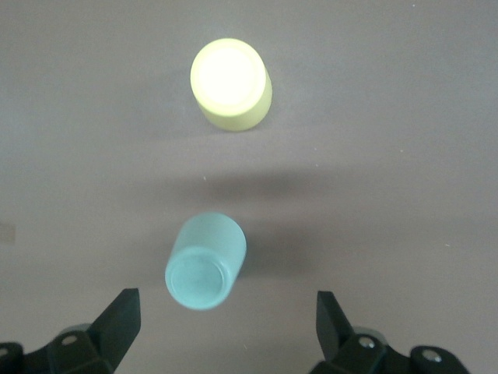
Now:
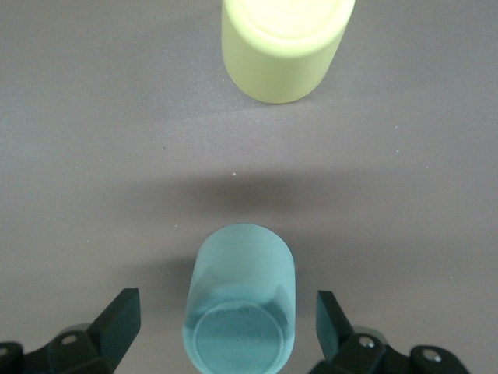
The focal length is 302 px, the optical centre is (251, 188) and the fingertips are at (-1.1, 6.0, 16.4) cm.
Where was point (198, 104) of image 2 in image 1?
[180, 129]
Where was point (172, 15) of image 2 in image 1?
[162, 71]
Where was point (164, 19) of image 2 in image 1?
[157, 72]
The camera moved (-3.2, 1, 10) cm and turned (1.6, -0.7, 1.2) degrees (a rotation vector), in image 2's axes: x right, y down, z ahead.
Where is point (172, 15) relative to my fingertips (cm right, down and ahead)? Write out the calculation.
Same point in image 1: (162, 71)
Lens distortion: small
Without the rotation = (162, 71) rotated by (-1.6, 0.7, -1.2) degrees = (165, 83)
Disparity in y = 83 − 15 = 68 px
Pixels from centre = 83 − 188 = -105 px
Depth = (focal length × move down − pixels from centre × move ahead) ÷ disparity = (302 × 1 − (-105) × 10) ÷ 68 = (302 − (-1050)) ÷ 68 = 1352 ÷ 68 = 19.9 cm
Right of the camera = (x − centre x) × depth ÷ focal length = (172 − 251) × 19.9 ÷ 302 = -5.2 cm
Down from the camera = (y − centre y) × depth ÷ focal length = (15 − 188) × 19.9 ÷ 302 = -11.4 cm
From the fingertips = (right, down, depth) − fingertips = (-5.2, -11.4, 19.9) − (-1.1, 6.0, 16.4) = (-4.1, -17.4, 3.5) cm
Between the fingers? no
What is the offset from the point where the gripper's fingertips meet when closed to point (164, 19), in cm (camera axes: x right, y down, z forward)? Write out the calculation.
Same point in image 1: (157, 72)
Lens distortion: small
Without the rotation = (157, 72) rotated by (-1.6, 0.7, -1.2) degrees = (160, 84)
Disparity in y = 84 − 19 = 65 px
Pixels from centre = 84 − 188 = -104 px
Depth = (focal length × move down − pixels from centre × move ahead) ÷ disparity = (302 × 1 − (-104) × 10) ÷ 65 = (302 − (-1040)) ÷ 65 = 1342 ÷ 65 = 20.6 cm
Right of the camera ≈ -6.0 cm
Down from the camera ≈ -11.7 cm
From the fingertips = (right, down, depth) − fingertips = (-6.0, -11.7, 20.6) − (-1.1, 6.0, 16.4) = (-4.9, -17.7, 4.2) cm
Between the fingers? no
